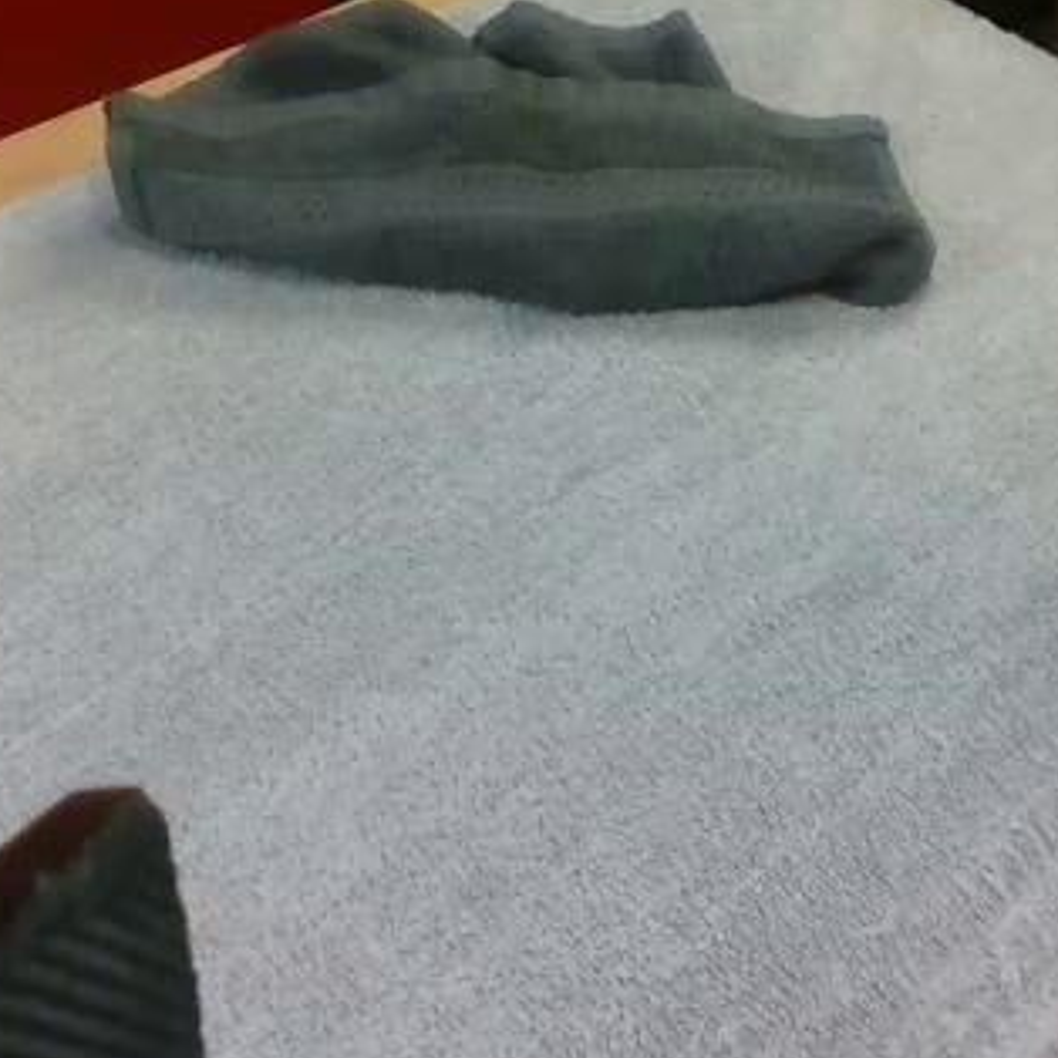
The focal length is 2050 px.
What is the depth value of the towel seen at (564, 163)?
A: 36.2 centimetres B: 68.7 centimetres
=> B
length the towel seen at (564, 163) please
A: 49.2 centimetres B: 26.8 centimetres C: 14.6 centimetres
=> B
